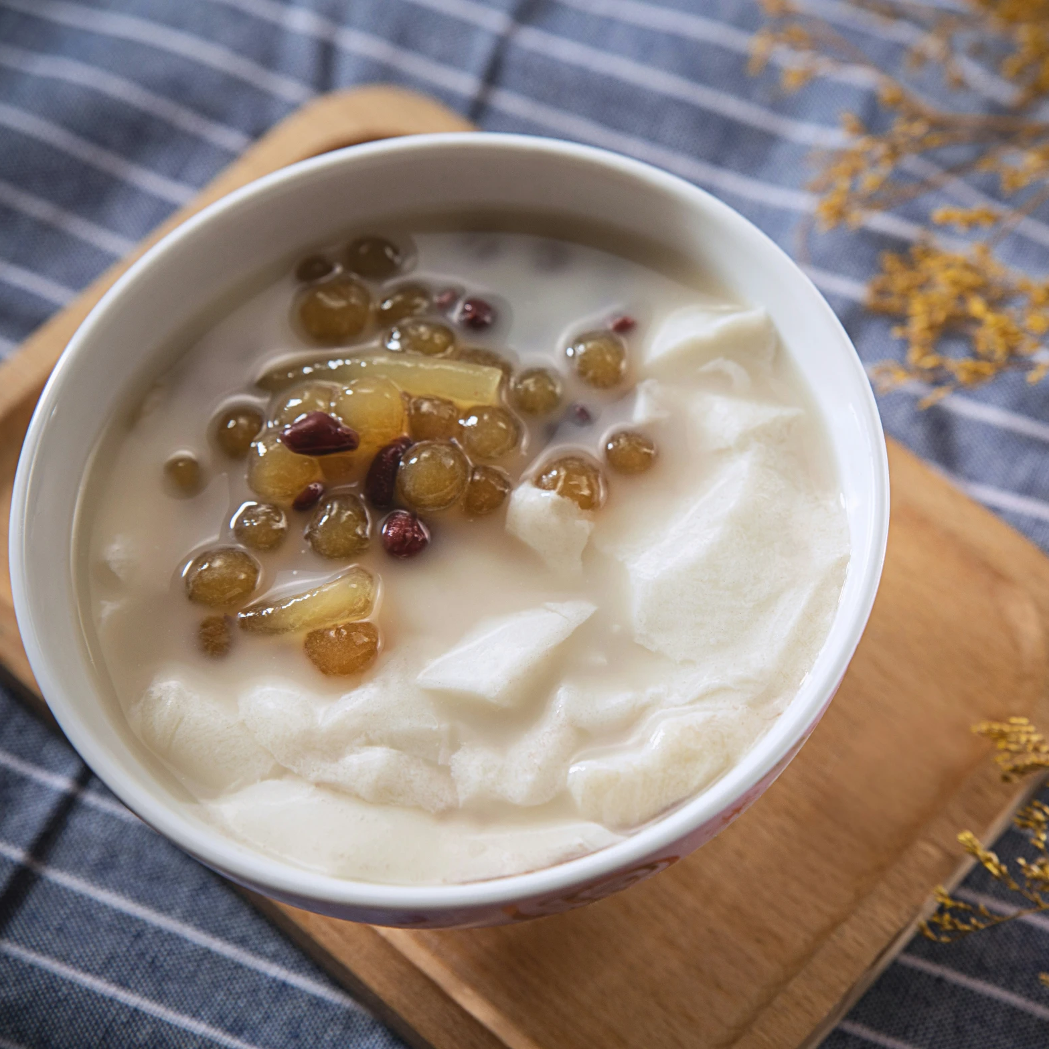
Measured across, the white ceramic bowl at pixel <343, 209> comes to 5.3in.
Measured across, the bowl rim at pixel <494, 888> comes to 4.7in.
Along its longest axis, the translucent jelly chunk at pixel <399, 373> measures 1.5in.
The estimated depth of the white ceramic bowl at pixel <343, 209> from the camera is 11.4in.
